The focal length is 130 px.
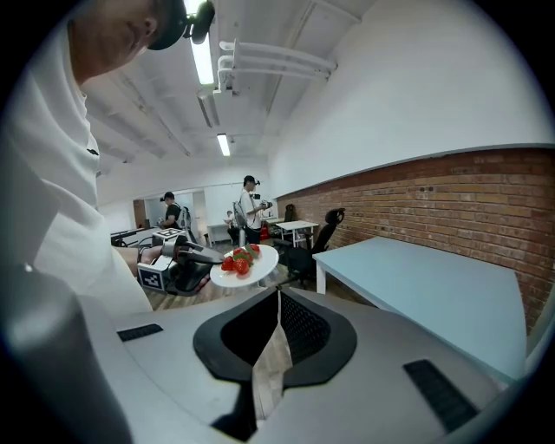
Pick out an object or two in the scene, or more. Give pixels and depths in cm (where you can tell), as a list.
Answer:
- table (434,285)
- plate (259,264): 27.7 cm

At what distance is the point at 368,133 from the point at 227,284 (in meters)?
1.48

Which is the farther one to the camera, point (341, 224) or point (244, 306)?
point (341, 224)

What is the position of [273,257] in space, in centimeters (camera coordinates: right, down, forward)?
(-1.0, 7.8, 28.4)

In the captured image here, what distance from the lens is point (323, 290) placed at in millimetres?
933

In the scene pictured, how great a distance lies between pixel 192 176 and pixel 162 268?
516.6cm

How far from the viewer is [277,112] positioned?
2286mm

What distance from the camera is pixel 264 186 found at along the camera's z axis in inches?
184.62

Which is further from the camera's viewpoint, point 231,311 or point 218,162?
point 218,162

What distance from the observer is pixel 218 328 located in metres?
0.05

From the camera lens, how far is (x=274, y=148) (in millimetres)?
3758

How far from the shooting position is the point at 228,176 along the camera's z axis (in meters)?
4.38

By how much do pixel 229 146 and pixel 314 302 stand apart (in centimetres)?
442.5

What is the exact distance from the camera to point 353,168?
119.8cm

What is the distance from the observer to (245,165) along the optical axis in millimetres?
4482

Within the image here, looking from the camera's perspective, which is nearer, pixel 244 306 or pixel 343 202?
pixel 244 306

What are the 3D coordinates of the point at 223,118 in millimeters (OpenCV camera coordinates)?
(-991, -1883, 1898)

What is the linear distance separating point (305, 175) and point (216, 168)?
3578mm
